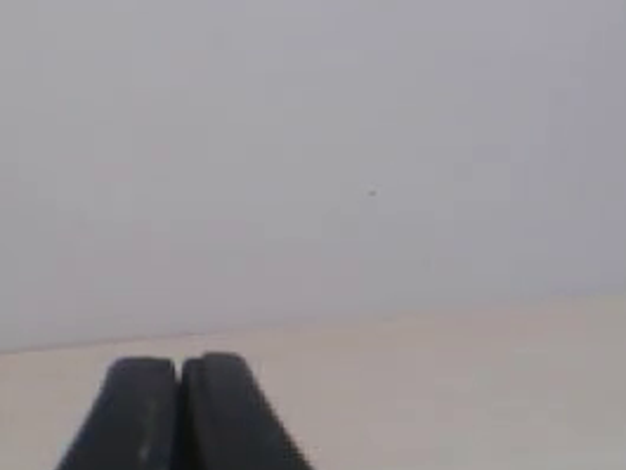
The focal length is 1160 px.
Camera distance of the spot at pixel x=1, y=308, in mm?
Roughly 712 millimetres.
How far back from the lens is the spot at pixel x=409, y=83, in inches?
Roughly 26.8 inches.
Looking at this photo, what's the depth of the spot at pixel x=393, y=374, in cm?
Roughly 66.9 centimetres.
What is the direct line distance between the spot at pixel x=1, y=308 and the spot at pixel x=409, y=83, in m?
Roughly 0.284 metres.
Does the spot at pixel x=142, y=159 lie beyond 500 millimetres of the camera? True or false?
True.
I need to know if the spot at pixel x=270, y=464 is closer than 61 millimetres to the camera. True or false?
False.
